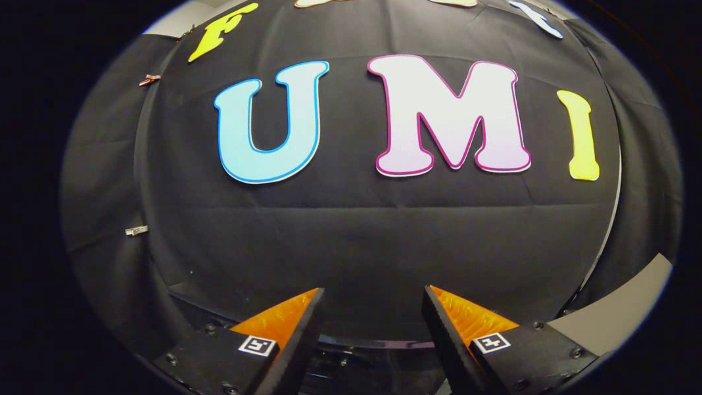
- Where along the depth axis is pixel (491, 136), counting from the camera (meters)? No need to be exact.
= 0.35
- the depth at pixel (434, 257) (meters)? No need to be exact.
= 0.40
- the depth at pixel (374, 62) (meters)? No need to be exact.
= 0.37
